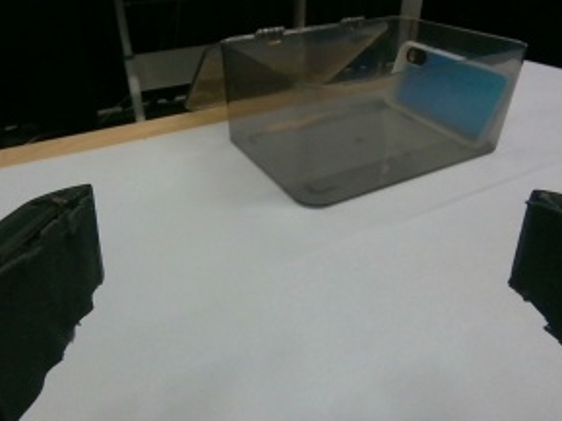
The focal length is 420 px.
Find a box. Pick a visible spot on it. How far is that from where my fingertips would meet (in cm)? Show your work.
Where the fingertips would meet: pixel (303, 216), depth ≈ 11.4 cm
Box: pixel (369, 99), depth ≈ 29.7 cm
Ahead = object depth - fingertip depth = 29.7 - 11.4 = 18.3 cm
Right of the fingertips ≈ 6.2 cm
Down from the fingertips ≈ -7.0 cm
Straight-line distance = sqrt(ahead^2 + right^2 + down^2) = sqrt(18.3^2 + 6.2^2 + (-7.0)^2) = 20.6 cm
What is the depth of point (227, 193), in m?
0.35
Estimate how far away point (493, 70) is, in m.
0.34
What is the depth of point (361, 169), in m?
0.33
